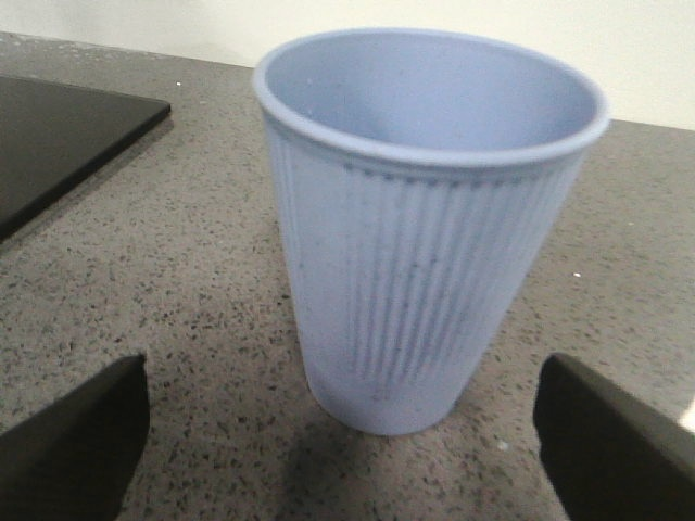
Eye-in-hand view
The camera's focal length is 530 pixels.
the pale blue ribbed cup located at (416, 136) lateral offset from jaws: Right by 0.02 m
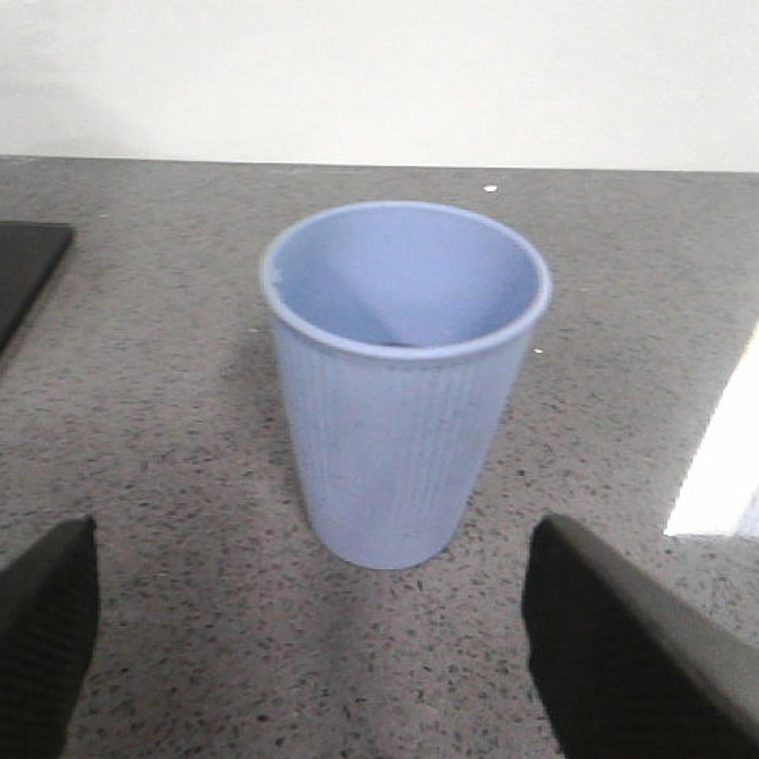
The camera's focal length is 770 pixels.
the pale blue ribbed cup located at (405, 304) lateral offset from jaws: Right by 0.03 m
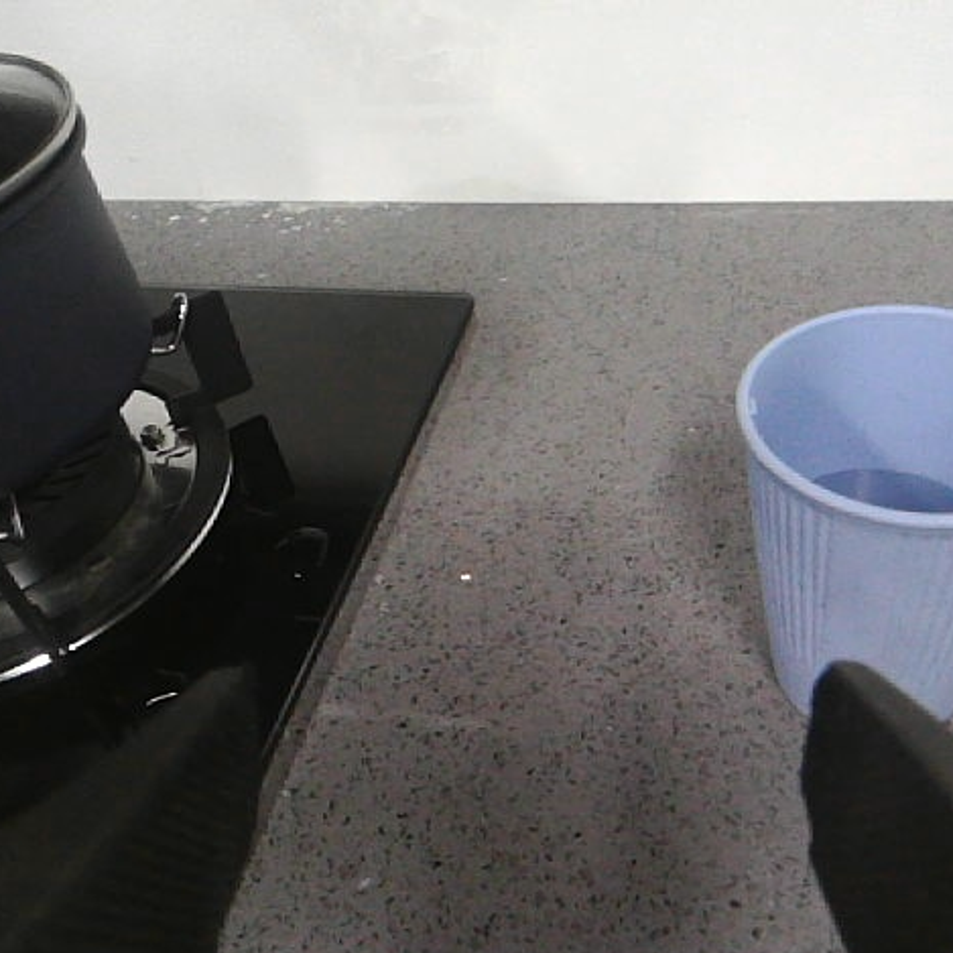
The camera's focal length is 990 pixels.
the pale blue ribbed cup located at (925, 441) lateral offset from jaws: Right by 0.11 m
